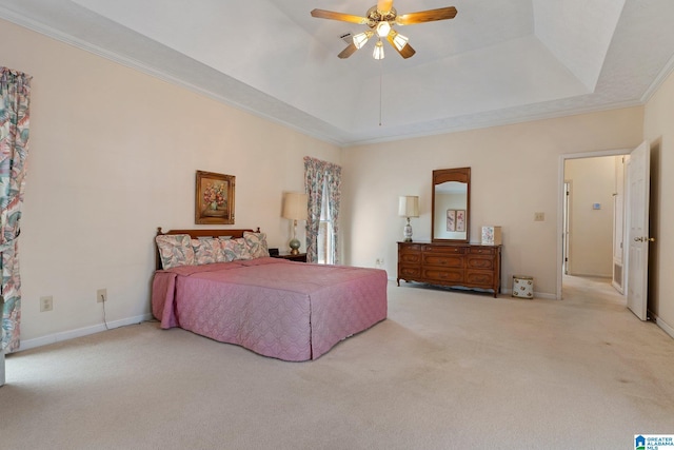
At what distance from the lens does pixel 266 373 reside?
2412 mm

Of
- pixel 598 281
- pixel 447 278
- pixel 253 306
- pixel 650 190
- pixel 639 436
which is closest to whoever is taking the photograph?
pixel 639 436

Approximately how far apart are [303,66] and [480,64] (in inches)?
95.3

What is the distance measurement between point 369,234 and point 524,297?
9.45 ft

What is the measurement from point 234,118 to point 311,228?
7.37 feet

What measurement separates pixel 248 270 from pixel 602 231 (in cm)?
756

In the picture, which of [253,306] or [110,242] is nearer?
[253,306]

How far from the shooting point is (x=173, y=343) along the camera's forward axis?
3008mm

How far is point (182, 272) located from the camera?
3.39 metres

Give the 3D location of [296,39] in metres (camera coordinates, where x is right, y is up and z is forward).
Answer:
(-0.50, 2.29, 4.14)

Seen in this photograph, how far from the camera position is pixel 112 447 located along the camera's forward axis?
5.28 feet

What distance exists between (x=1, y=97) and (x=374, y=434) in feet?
11.8

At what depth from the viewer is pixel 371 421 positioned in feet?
6.04

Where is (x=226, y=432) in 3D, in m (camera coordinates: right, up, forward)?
(-0.57, -1.07, 1.73)

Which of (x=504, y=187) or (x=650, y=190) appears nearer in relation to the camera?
(x=650, y=190)

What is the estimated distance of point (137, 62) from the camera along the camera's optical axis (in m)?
3.49

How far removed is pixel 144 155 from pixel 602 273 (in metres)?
8.68

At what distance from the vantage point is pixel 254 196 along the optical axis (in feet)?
16.6

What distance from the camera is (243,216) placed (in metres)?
4.88

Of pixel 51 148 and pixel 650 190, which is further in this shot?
pixel 650 190

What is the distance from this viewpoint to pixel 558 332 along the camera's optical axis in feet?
11.1

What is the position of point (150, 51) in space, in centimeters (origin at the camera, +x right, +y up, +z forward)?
(-183, 170, 328)

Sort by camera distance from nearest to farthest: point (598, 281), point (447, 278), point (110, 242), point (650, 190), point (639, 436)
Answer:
point (639, 436), point (110, 242), point (650, 190), point (447, 278), point (598, 281)
